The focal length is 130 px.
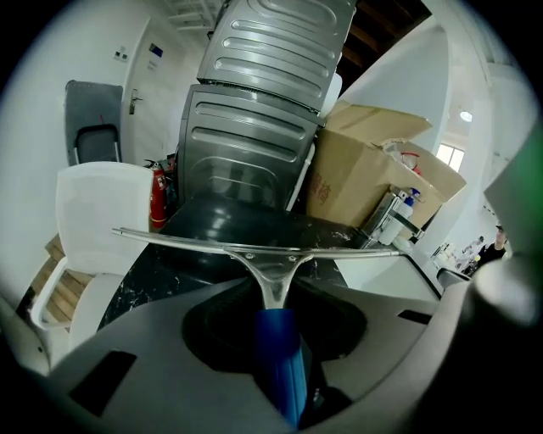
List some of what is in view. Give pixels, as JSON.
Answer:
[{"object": "squeegee", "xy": [259, 250]}, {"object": "blue handle", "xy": [280, 357]}]

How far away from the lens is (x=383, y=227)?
0.329m

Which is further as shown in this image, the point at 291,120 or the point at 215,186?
the point at 215,186

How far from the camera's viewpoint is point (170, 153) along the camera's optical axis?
205.2 centimetres

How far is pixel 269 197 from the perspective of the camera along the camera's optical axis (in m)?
0.596

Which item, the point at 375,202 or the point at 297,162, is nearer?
the point at 375,202

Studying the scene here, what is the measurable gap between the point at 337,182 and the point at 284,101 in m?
0.359

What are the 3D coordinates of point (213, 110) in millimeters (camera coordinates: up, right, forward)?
(382, -213, 364)

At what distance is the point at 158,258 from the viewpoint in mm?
125

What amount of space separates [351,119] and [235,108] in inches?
18.76

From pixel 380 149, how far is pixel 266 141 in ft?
1.261

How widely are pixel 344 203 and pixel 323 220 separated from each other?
0.141 m

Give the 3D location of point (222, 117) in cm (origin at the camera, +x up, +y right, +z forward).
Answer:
(35.9, -18.0, 38.3)

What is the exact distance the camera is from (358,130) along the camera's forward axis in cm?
35.2

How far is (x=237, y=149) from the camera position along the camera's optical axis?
1.505ft

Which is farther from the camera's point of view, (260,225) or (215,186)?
(215,186)

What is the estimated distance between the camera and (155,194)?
0.671m

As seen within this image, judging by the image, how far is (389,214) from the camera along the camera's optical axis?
11.82 inches
